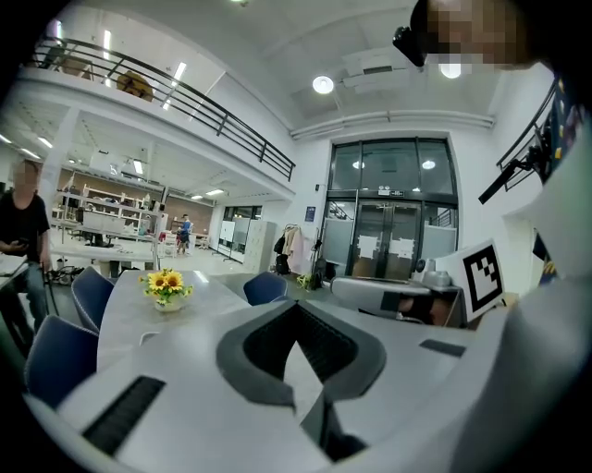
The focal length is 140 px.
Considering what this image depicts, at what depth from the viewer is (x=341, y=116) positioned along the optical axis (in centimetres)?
345.8

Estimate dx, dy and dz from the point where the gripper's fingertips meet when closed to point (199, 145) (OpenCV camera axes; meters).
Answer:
(-1.749, -1.650, 1.862)

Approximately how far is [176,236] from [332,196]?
534.3 centimetres

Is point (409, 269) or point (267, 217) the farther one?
point (267, 217)

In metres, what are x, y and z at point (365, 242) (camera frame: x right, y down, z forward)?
(1.804, 0.228, 3.381)

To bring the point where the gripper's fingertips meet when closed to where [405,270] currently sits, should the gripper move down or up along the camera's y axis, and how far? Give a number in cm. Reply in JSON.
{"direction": "down", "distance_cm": 81.6}

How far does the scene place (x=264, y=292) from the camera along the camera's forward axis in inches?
40.60

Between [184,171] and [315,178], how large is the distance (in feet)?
12.65

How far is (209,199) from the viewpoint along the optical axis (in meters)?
6.27

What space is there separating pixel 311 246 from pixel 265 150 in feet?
9.77

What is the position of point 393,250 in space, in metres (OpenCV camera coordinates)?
(2.378, 0.419, 2.988)

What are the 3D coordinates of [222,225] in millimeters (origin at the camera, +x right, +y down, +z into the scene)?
(-3430, -367, 6079)

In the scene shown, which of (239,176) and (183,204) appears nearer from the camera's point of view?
(239,176)

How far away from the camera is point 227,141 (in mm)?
2339

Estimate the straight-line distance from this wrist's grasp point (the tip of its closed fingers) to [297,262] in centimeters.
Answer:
379.9

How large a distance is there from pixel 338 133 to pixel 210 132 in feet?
12.26

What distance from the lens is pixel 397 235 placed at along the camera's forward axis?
2982mm

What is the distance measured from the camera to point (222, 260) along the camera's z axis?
5177mm

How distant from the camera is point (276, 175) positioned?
3645 mm

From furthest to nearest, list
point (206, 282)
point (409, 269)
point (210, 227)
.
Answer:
point (210, 227) → point (409, 269) → point (206, 282)

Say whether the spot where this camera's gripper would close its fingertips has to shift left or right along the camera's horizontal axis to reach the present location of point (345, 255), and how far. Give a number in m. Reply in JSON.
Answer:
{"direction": "right", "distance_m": 1.324}

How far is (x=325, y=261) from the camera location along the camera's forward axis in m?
3.68

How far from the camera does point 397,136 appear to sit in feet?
10.00

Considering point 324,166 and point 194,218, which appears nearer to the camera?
point 324,166

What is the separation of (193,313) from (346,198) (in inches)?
158.14

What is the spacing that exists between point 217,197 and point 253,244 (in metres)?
3.42

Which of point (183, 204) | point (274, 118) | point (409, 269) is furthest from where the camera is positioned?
point (183, 204)
